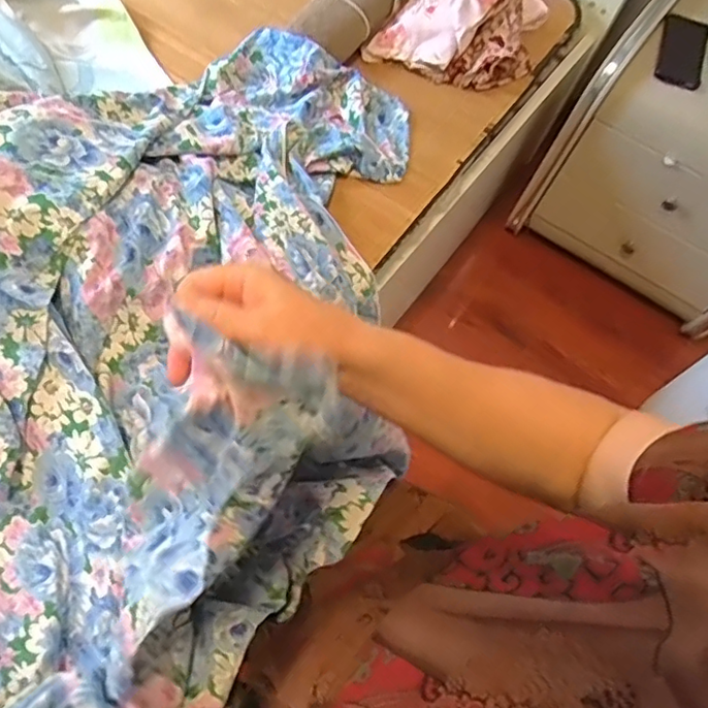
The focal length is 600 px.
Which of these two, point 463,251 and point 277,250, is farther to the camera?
point 463,251

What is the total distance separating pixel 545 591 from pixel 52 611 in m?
0.508

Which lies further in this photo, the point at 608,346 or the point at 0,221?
the point at 608,346

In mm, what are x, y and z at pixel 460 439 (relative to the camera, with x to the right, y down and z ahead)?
(68, 57, 414)

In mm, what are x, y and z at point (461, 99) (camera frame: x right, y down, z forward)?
(183, -449, 1114)

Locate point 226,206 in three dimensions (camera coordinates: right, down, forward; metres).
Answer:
(-0.178, -0.200, 0.811)

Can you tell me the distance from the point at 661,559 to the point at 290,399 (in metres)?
0.210

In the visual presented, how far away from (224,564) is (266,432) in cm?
10.2

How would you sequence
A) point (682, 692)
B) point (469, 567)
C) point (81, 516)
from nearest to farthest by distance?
point (682, 692) → point (469, 567) → point (81, 516)

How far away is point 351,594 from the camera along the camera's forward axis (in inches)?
17.31

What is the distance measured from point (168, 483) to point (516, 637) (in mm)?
284

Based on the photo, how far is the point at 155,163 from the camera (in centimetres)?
84.4

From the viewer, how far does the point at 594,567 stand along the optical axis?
0.971 feet

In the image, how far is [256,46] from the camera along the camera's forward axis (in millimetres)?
1034

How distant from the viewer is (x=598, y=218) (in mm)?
1426

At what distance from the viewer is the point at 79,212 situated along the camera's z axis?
0.720 m

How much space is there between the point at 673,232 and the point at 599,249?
0.507 ft

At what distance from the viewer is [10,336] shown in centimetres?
68.3

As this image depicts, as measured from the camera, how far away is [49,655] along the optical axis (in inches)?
21.51

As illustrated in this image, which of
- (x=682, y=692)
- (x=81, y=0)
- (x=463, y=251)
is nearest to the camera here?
(x=682, y=692)

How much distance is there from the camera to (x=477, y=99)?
111.2 centimetres

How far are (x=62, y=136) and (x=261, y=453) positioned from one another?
0.607 m

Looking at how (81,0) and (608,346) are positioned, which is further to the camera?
(608,346)
